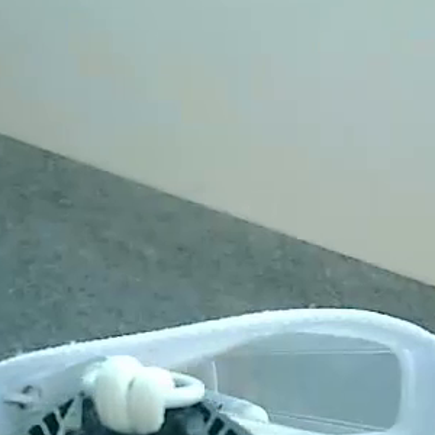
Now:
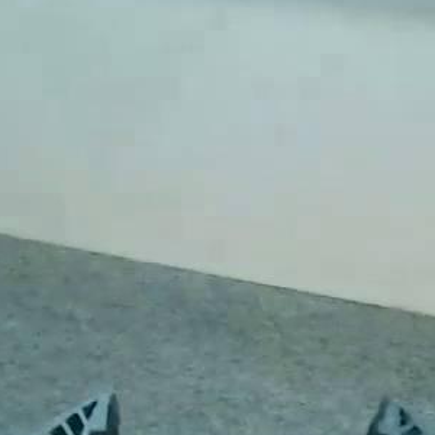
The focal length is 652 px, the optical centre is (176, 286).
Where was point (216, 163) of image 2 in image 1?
[304, 123]
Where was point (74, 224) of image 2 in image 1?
[153, 163]
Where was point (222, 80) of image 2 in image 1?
[326, 39]
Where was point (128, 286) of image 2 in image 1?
[198, 232]
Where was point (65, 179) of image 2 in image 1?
[152, 117]
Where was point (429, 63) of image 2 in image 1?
out of view
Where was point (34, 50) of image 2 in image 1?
out of view
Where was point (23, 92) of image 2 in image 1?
[125, 25]
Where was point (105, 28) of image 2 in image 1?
out of view
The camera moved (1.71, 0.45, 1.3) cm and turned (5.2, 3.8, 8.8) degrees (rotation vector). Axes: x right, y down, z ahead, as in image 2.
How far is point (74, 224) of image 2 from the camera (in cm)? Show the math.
In image 1: (153, 163)
Lens distortion: small
Corrected for the turn = (153, 163) rotated by (-5.2, -3.8, -8.8) degrees = (96, 231)
Parallax in x = 96 − 74 = 22 px
Pixels from centre = 96 − 176 = -80 px
Depth = (focal length × move right − pixels from centre × move ahead) ÷ parallax = (652 × 1.71 − (-80) × 1.3) ÷ 22 = (1114.92 − (-104)) ÷ 22 = 1218.92 ÷ 22 = 55.4 cm
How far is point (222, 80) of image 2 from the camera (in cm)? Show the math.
In image 1: (326, 39)
Lens distortion: small
Corrected for the turn = (326, 39) rotated by (-5.2, -3.8, -8.8) degrees = (244, 91)
Parallax in x = 244 − 222 = 22 px
Pixels from centre = 244 − 176 = 68 px
Depth = (focal length × move right − pixels from centre × move ahead) ÷ parallax = (652 × 1.71 − 68 × 1.3) ÷ 22 = (1114.92 − 88.4) ÷ 22 = 1026.52 ÷ 22 = 46.7 cm
